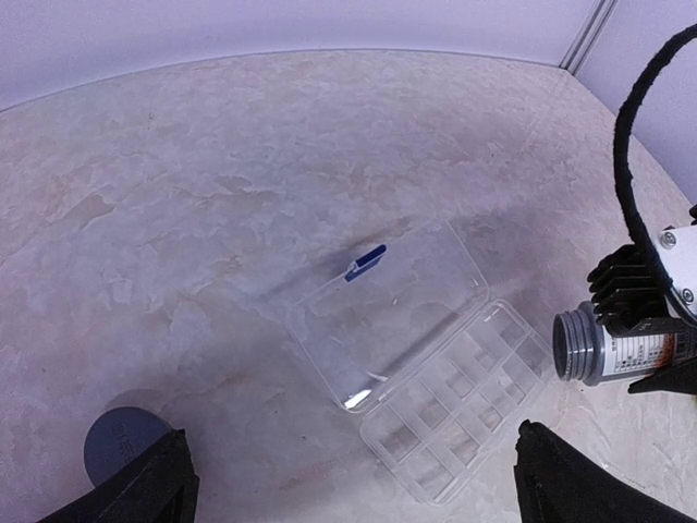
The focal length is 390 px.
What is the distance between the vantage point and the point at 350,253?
0.849 feet

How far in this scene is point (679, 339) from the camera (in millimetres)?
157

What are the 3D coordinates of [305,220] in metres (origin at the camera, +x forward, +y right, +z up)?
(0.266, -0.031, 0.029)

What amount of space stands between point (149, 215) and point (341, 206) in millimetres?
139

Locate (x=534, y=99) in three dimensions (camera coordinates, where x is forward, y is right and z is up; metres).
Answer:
(0.472, 0.263, 0.231)

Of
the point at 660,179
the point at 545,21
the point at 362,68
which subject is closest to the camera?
the point at 362,68

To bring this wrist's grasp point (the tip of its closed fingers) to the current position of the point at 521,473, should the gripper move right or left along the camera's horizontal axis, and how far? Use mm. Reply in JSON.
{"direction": "right", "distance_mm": 46}

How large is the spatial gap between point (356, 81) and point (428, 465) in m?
0.369

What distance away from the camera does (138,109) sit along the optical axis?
0.991 feet

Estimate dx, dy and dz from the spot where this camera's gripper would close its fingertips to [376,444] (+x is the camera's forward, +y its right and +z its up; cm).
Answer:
(9.8, 1.3, -4.8)

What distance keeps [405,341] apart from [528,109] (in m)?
0.389

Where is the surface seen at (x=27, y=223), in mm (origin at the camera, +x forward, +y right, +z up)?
(216, -240, 29)

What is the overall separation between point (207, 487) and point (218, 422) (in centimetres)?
3.6

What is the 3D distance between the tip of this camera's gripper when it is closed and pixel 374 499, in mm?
109

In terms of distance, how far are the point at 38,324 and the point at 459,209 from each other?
0.319 metres

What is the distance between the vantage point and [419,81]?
416mm

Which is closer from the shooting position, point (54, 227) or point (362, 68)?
point (54, 227)

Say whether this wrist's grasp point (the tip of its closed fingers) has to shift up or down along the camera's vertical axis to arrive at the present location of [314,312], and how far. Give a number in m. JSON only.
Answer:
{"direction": "up", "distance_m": 0.021}

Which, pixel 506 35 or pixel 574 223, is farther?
pixel 506 35

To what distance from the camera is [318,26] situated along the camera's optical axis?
1.382ft

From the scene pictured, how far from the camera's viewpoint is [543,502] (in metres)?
0.077

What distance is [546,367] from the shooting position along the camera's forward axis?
0.238 metres

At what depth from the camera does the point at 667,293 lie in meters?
0.107

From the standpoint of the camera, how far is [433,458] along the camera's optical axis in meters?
0.193

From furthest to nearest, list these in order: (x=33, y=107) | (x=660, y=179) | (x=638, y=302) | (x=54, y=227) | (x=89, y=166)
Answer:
(x=660, y=179)
(x=33, y=107)
(x=89, y=166)
(x=54, y=227)
(x=638, y=302)

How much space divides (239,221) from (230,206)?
0.016m
